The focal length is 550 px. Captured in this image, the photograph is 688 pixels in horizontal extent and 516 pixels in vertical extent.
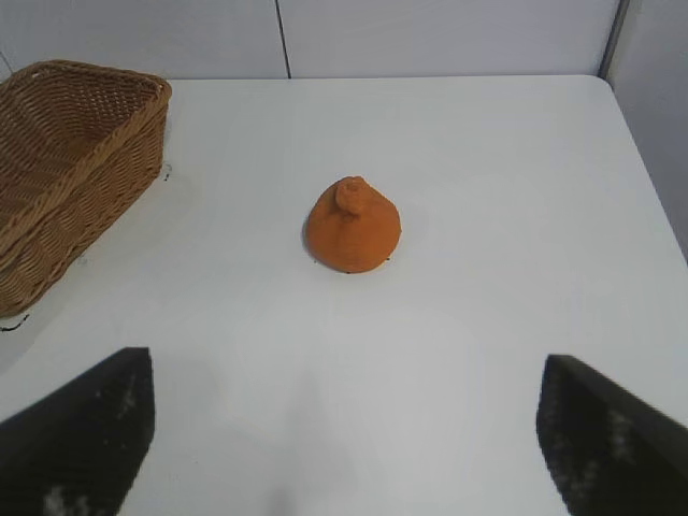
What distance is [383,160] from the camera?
570 mm

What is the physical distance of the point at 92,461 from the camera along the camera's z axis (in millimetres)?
95

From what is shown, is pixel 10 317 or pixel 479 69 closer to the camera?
pixel 10 317

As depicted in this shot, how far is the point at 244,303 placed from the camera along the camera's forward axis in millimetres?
450

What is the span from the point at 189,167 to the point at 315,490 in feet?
1.19

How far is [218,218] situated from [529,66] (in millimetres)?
411

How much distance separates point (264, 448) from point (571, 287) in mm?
267

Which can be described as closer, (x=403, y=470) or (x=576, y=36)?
(x=403, y=470)

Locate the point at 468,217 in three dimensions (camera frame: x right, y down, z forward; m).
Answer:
(0.111, -0.026, 0.507)

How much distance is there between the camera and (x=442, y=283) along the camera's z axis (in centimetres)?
45.5

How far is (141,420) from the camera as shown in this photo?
4.51 inches

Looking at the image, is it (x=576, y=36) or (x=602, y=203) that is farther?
(x=576, y=36)

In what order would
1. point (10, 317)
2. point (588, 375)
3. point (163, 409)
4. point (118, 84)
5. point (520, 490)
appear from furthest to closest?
1. point (118, 84)
2. point (10, 317)
3. point (163, 409)
4. point (520, 490)
5. point (588, 375)

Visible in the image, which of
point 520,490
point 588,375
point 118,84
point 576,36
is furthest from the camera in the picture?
point 576,36

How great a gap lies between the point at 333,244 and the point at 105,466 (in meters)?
0.36

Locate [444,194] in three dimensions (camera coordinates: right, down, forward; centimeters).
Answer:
(9.3, -5.0, 53.1)

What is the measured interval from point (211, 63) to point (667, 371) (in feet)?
1.91

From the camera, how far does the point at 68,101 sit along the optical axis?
0.56 metres

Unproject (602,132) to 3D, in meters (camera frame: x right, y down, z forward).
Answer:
(0.268, -0.120, 0.585)

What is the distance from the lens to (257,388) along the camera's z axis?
0.40m

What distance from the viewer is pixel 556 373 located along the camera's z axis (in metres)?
0.11

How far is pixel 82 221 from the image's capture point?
46.9cm

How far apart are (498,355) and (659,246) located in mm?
185
